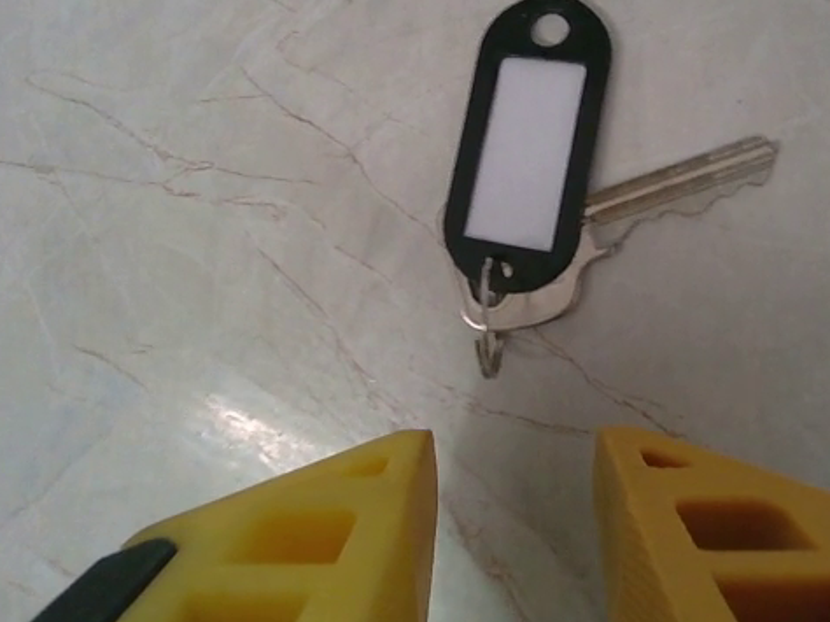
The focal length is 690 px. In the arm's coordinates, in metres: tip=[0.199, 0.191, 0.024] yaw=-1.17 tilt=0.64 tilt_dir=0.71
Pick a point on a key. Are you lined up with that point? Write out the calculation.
Key: pixel (687, 188)
Where the gripper would land if lowered straight down: (533, 447)
Offset right in the image ≈ 0.025 m
Offset up in the image ≈ 0.039 m
Image right, in the arm's axes = (cos(yaw), sin(yaw)) = (cos(-1.17), sin(-1.17)) = (0.390, -0.921)
Image up, in the arm's axes = (-sin(yaw), cos(yaw)) = (0.921, 0.390)
Move = offset right * image right + offset up * image up = 0.025 * (0.390, -0.921) + 0.039 * (0.921, 0.390) = (0.046, -0.008) m
Target = tip + move = (0.199, 0.191) + (0.046, -0.008) = (0.245, 0.183) m
Length of the move = sqrt(0.046^2 + (-0.008)^2) = 0.047 m
Lined up (within 0.02 m)? 0.047 >= 0.02, so no
